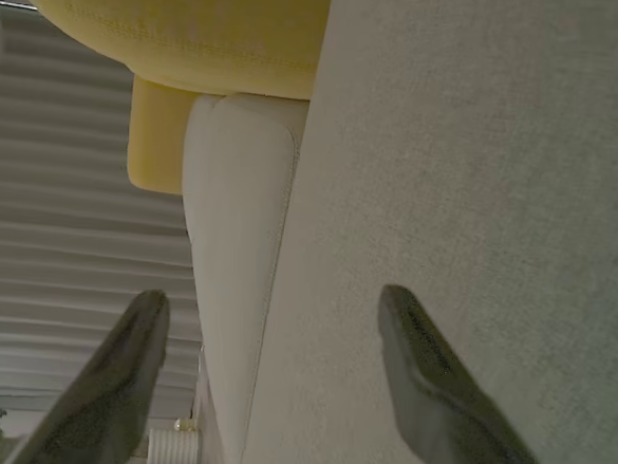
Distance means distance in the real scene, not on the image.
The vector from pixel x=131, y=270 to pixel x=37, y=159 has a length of 1.0 metres.
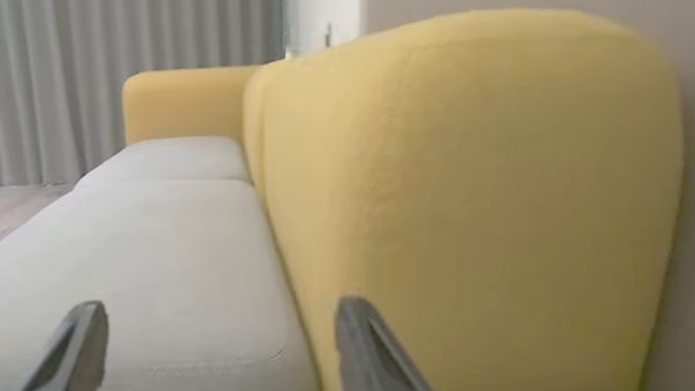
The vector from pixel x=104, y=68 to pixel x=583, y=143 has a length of 3.5 metres.
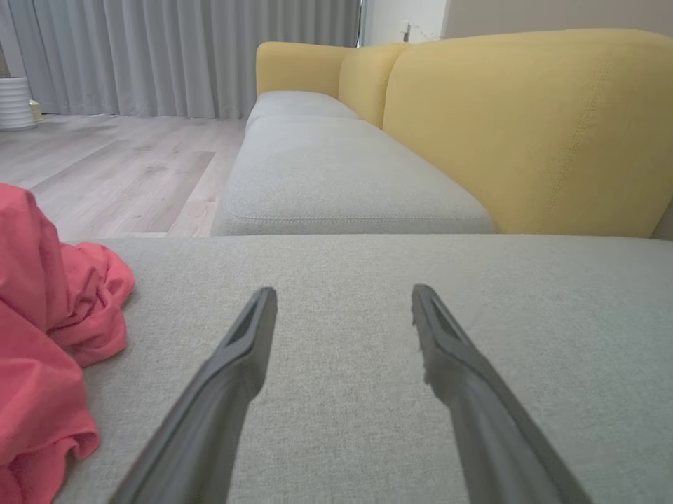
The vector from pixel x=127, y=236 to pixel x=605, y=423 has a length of 1.4 metres.
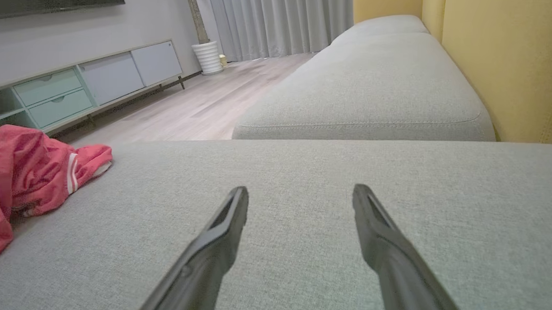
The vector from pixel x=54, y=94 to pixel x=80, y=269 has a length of 2.2 metres.
